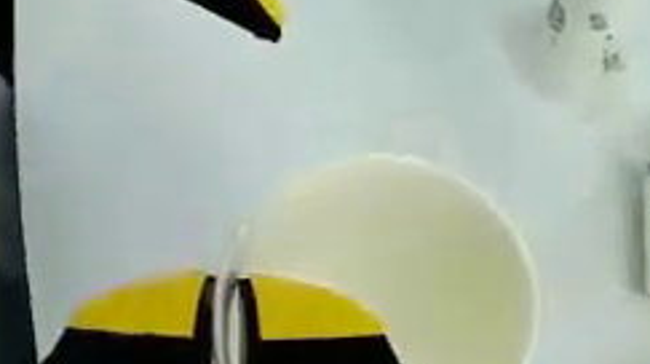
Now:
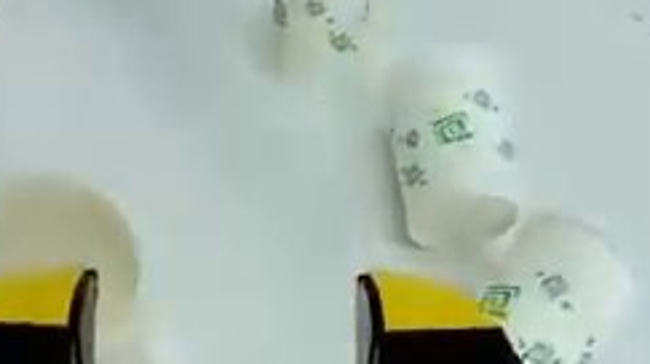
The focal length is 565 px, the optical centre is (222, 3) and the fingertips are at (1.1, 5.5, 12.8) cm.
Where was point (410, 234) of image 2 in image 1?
[646, 283]
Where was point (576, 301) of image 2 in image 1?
out of view
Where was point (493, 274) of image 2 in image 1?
out of view
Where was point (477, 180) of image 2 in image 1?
out of view
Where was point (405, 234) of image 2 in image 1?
[641, 282]
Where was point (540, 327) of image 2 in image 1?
out of view
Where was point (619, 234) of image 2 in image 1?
out of view
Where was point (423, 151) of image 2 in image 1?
out of view
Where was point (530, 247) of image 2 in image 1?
out of view
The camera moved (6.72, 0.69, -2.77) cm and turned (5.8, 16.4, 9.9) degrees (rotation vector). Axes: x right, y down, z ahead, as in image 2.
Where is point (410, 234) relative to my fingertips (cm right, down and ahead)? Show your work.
In image 1: (646, 283)
Lens distortion: too large to triangulate
Estimated depth ≈ 24.3 cm
Right of the camera ≈ 9.0 cm
Down from the camera ≈ 11.0 cm
Offset = (right, down, depth) - fingertips = (9.0, 11.0, 24.3) - (1.1, 5.5, 12.8) = (7.9, 5.5, 11.5) cm
Between the fingers? no
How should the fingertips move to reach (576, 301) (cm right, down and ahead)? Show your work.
In image 1: out of view, so can't triangulate
Estimated depth ≈ 15.6 cm
Right of the camera ≈ 13.0 cm
Down from the camera ≈ 10.9 cm
Offset = (right, down, depth) - fingertips = (13.0, 10.9, 15.6) - (1.1, 5.5, 12.8) = (11.9, 5.4, 2.8) cm
Between the fingers? no
